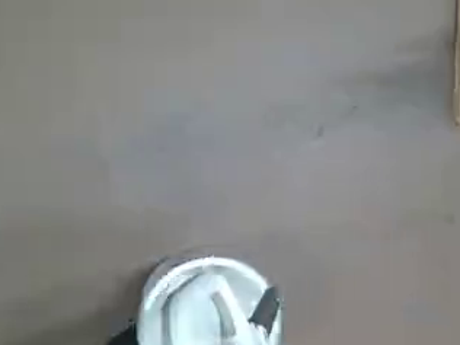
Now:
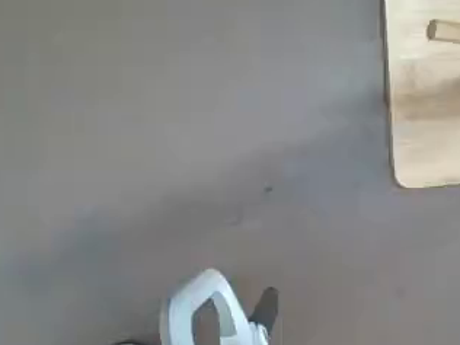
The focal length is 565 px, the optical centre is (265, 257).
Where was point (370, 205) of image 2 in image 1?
[432, 137]
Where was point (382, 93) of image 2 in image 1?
[451, 37]
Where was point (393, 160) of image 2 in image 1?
[456, 97]
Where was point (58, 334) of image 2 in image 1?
[122, 238]
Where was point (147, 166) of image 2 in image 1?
[237, 72]
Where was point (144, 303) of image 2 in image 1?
[218, 211]
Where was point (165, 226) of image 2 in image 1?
[248, 134]
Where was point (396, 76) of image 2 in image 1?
out of view
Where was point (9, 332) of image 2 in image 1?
[65, 232]
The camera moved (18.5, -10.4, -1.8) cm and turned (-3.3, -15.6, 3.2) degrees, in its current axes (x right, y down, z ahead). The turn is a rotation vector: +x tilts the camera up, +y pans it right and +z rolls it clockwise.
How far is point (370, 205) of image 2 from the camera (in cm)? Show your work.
Match in image 1: (432, 137)
Lens distortion: small
With the camera's turn undone = (432, 137) rotated by (3.3, 15.6, -3.2) degrees = (614, 69)
Shift in x = 614 - 370 = 244 px
Pixels from centre = 614 - 265 = 349 px
Depth = (focal length × move right - pixels from centre × move ahead) / shift = (565 × 18.5 - 349 × (-1.8)) / 244 = (10452.5 - (-628.2)) / 244 = 11080.7 / 244 = 45.4 cm
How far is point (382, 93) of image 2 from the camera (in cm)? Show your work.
Match in image 1: (451, 37)
Lens distortion: small
With the camera's turn undone = (451, 37) rotated by (3.3, 15.6, -3.2) degrees = (635, -53)
Shift in x = 635 - 382 = 253 px
Pixels from centre = 635 - 265 = 370 px
Depth = (focal length × move right - pixels from centre × move ahead) / shift = (565 × 18.5 - 370 × (-1.8)) / 253 = (10452.5 - (-666)) / 253 = 11118.5 / 253 = 43.9 cm
